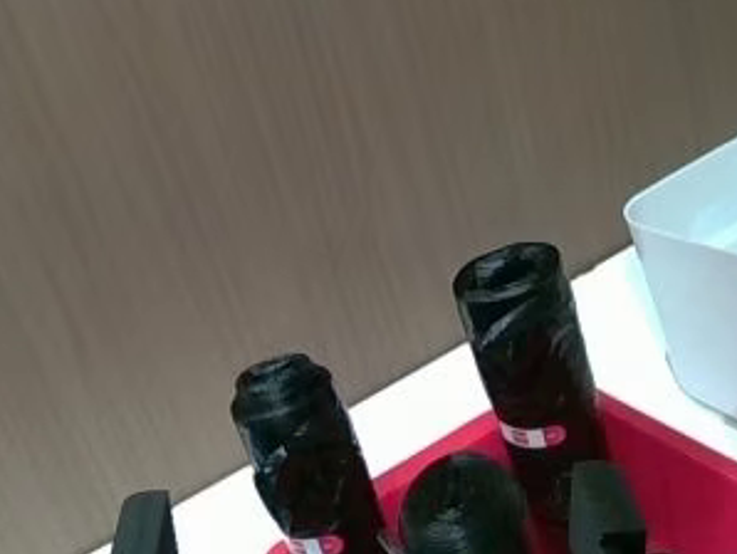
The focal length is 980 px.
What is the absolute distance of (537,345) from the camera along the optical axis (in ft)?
1.304

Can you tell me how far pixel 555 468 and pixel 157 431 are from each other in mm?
261

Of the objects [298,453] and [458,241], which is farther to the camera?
[458,241]

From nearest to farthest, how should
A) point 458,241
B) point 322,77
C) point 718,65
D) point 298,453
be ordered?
point 298,453, point 322,77, point 458,241, point 718,65

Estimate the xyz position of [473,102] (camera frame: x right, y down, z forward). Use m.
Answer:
(0.069, -0.115, 0.638)

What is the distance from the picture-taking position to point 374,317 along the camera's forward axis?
64.4 centimetres

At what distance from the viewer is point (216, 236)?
0.575m

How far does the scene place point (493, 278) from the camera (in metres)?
0.402

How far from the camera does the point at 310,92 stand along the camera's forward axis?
581 mm

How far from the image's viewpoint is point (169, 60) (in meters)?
0.535

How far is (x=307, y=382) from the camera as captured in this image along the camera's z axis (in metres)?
0.380

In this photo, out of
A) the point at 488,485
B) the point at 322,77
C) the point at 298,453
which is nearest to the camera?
the point at 488,485

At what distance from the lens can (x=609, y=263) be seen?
2.362 ft

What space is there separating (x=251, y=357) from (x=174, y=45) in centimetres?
19.6

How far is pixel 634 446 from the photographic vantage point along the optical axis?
0.449 m

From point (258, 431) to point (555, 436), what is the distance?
0.424 feet

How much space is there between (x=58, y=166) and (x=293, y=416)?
0.232 meters

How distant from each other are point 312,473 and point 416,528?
0.334ft

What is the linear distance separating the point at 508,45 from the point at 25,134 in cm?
31.4

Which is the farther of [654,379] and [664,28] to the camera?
[664,28]

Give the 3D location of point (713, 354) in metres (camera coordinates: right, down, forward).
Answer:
(0.176, 0.039, 0.509)

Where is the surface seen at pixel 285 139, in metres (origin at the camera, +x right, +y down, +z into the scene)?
(-0.050, -0.083, 0.581)
